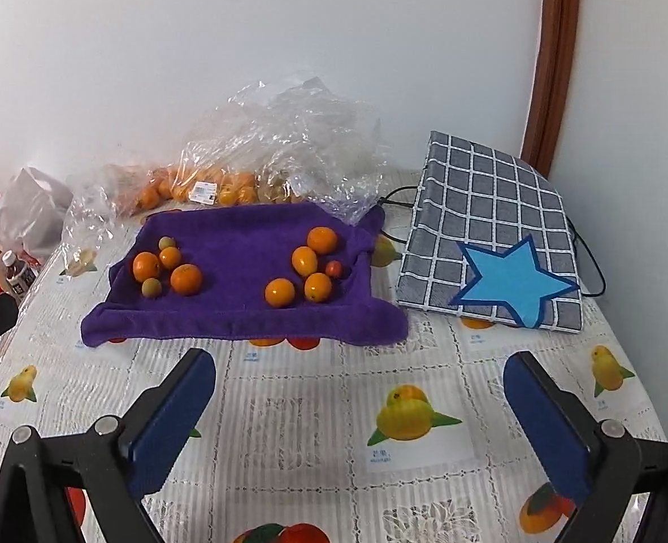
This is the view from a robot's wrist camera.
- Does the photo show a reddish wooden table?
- No
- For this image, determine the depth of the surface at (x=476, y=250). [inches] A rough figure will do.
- It's about 17 inches away.
